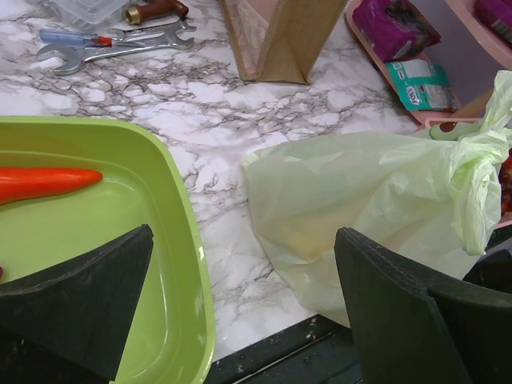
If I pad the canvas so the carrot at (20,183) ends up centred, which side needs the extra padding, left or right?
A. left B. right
A
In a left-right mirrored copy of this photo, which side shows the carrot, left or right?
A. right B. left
A
